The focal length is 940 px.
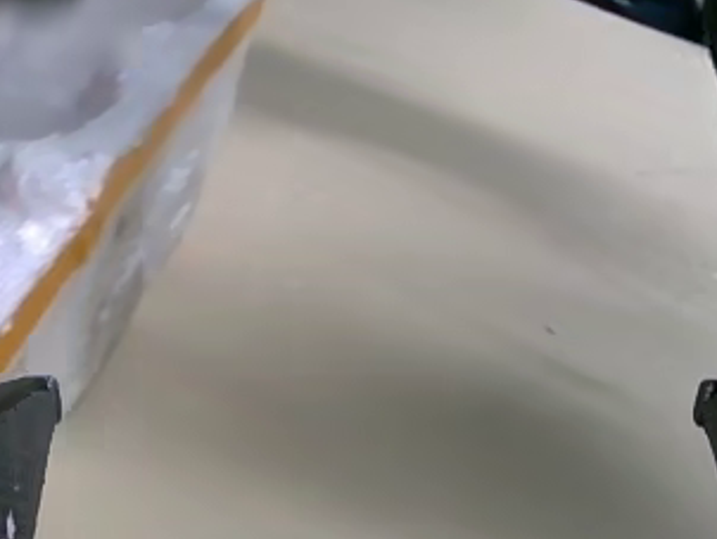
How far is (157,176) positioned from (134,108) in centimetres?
3.2

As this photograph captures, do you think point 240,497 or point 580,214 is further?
point 580,214

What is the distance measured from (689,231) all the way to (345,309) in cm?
22.3

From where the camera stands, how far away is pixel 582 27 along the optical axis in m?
0.731

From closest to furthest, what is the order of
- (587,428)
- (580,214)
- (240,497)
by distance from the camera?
(240,497) → (587,428) → (580,214)

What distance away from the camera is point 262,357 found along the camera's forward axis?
1.053 feet

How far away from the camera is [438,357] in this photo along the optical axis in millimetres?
349

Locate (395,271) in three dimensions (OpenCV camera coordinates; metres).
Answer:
(0.015, 0.001, 0.385)

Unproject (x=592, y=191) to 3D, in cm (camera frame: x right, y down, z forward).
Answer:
(11.9, -4.0, 49.3)

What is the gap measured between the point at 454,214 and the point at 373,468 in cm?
16.6

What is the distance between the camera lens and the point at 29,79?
0.279m

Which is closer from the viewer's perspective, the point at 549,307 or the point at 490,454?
the point at 490,454

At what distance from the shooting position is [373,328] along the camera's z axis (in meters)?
0.352

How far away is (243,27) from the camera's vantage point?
31.2 centimetres

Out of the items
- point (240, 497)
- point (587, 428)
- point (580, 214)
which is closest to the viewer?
point (240, 497)

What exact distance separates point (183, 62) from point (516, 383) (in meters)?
0.170

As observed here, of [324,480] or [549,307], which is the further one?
[549,307]

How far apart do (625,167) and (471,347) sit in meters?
0.214

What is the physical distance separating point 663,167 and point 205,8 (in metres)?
0.331

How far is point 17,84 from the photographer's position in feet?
0.909

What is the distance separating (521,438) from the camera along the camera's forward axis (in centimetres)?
32.9

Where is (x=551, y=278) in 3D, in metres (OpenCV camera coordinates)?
(0.084, 0.005, 0.415)

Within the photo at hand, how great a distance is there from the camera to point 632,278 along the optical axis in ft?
1.429
